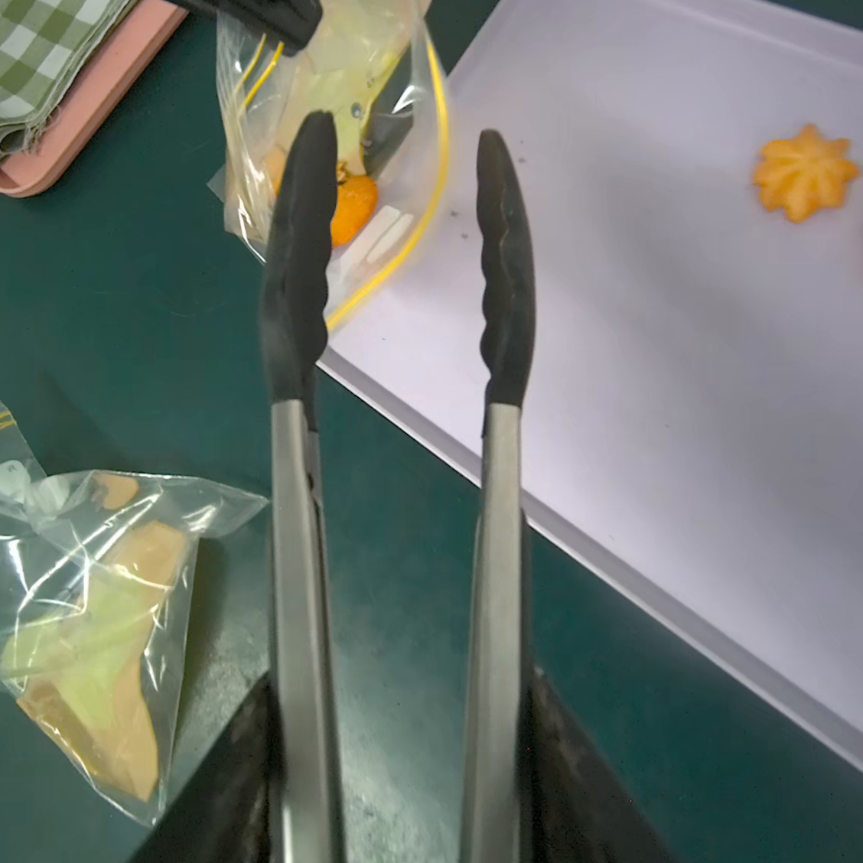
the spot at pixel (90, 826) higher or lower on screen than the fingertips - Lower.
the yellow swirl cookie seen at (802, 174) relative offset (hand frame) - 7.4 inches right; 2.9 inches up; 8.0 inches forward.
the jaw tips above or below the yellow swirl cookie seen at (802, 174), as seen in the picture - Below.
